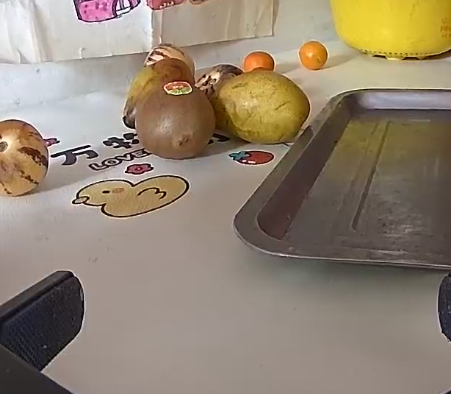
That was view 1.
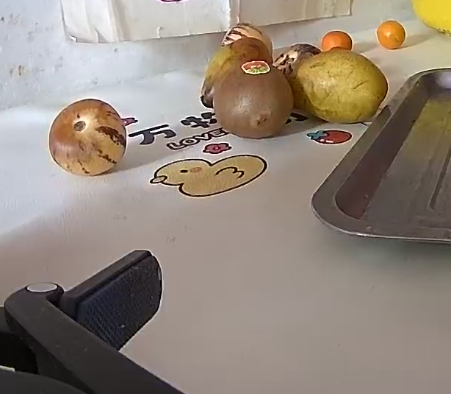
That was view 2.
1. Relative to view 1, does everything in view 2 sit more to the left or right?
right
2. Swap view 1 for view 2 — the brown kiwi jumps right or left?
right
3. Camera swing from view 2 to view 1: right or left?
right
